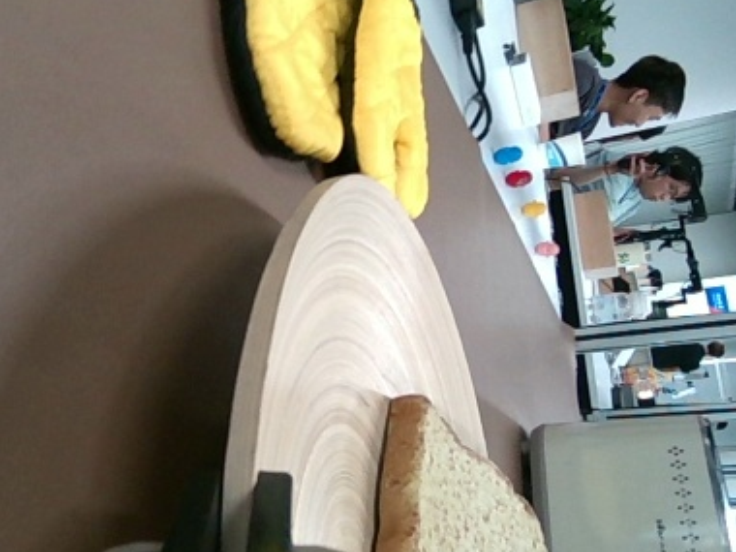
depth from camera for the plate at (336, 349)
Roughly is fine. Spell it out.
Twenty-five centimetres
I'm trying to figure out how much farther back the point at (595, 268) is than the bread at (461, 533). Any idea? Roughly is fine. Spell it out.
Two hundred seven centimetres
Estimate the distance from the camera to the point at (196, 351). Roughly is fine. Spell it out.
Twenty-four centimetres
